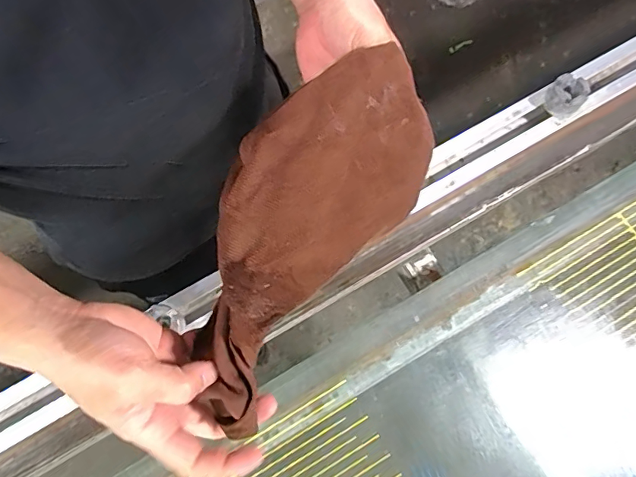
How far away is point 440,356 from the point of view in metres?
0.50

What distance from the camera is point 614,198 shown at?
565mm

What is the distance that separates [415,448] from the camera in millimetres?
471

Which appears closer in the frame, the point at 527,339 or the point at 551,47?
the point at 527,339

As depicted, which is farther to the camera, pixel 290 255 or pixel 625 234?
pixel 625 234

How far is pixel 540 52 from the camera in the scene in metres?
1.64

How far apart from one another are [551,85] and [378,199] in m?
0.34

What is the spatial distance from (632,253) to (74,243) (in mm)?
596

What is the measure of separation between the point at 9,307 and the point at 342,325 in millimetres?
1079

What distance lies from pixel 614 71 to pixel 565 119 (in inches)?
4.67

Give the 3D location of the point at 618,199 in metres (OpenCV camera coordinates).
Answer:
(0.345, -0.045, 0.566)

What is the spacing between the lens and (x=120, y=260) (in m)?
0.50

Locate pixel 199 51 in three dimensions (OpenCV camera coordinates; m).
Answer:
(-0.083, -0.130, 0.328)

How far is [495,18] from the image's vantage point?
1.73 meters

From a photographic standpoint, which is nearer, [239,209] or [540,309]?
[239,209]

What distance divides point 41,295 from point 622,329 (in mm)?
558

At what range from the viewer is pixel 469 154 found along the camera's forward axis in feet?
1.87

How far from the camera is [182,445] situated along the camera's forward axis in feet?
1.01

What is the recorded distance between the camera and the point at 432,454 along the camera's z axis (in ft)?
1.54

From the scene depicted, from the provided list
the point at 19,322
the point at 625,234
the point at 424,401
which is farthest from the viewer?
the point at 625,234

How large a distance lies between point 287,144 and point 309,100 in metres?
0.04

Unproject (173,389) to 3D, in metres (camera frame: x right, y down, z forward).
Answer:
(-0.090, 0.094, 0.290)

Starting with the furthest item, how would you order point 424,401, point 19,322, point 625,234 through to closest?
point 625,234
point 424,401
point 19,322
